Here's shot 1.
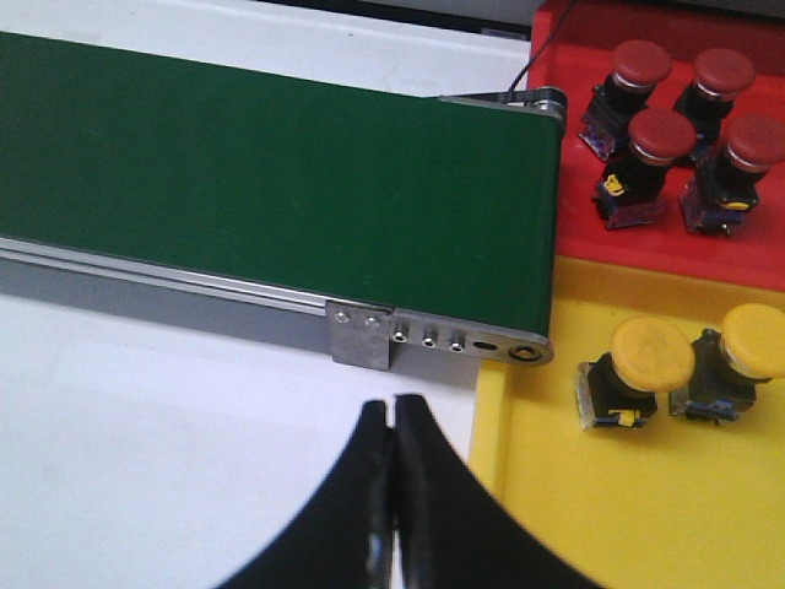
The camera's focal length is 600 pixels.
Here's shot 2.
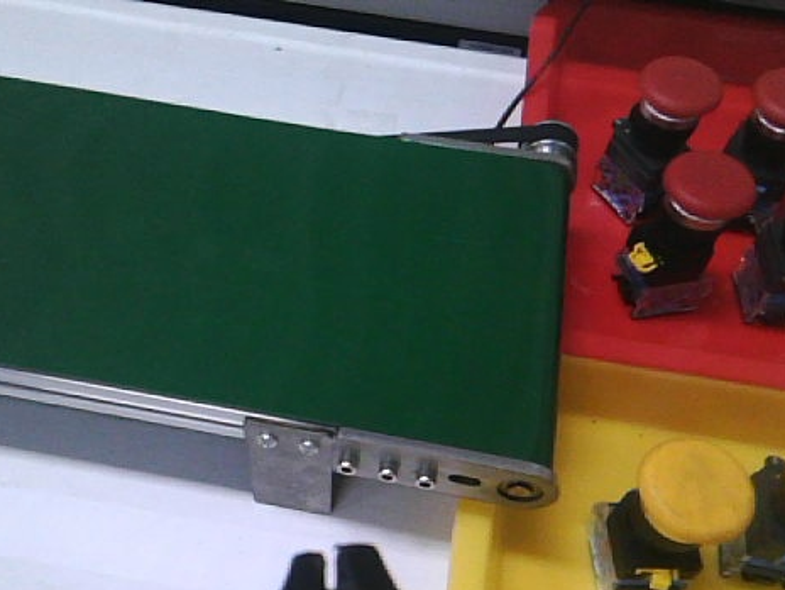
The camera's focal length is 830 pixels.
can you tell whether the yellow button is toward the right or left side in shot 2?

Right.

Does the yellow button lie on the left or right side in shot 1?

Right.

